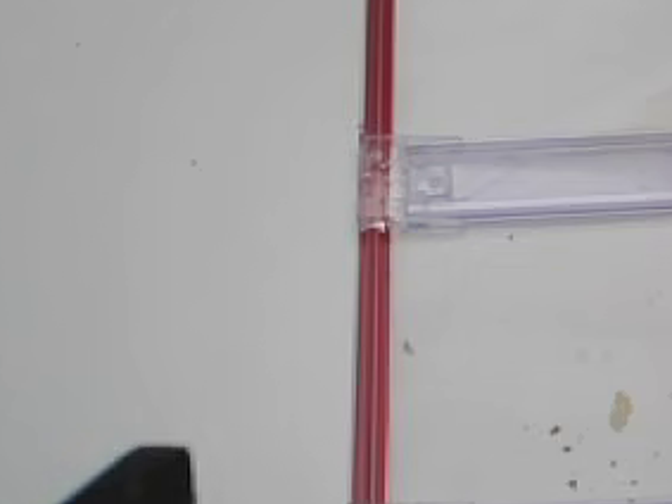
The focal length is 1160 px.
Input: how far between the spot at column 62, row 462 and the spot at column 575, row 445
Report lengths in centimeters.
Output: Around 15cm
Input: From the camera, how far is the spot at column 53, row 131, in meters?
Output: Around 0.43m
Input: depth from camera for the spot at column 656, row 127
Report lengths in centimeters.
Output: Around 40cm
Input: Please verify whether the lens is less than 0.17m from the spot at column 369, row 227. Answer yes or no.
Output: No
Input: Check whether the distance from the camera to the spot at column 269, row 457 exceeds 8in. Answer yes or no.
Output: Yes
